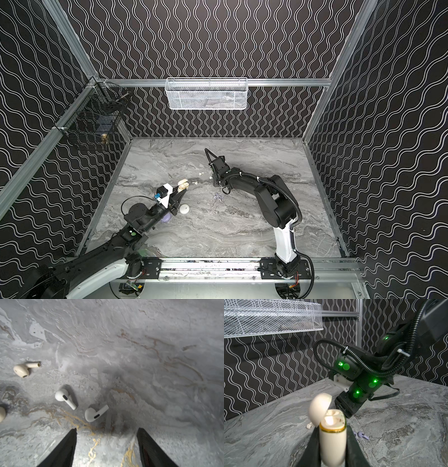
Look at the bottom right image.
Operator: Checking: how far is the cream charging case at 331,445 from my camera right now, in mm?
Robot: 67 mm
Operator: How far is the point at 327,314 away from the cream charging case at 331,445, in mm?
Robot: 690 mm
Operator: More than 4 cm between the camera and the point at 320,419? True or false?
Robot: True
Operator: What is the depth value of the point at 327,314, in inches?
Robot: 22.9 in
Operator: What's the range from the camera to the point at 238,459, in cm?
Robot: 28.0 cm
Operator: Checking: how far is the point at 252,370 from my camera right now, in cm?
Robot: 44.9 cm
